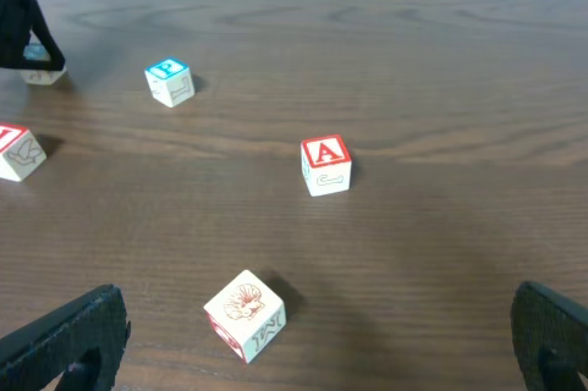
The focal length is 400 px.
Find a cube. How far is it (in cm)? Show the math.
Position in the image: (325, 160)
Opposite edges: (321, 136), (332, 192)
Apparent size = sqrt((332 - 321)^2 + (192 - 136)^2) = 57 px
True size: about 4.1 cm
Distance from the camera = focal length * true size / apparent size = 400 * 4.1 / 57 = 28.8 cm
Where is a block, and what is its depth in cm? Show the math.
Position in the image: (245, 310)
Opposite edges: (221, 289), (270, 338)
Apparent size = sqrt((270 - 221)^2 + (338 - 289)^2) = 69 px
True size: about 3.7 cm
Distance from the camera = focal length * true size / apparent size = 400 * 3.7 / 69 = 21.4 cm
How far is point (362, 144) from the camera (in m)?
0.33
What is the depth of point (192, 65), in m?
0.42
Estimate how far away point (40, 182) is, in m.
0.30
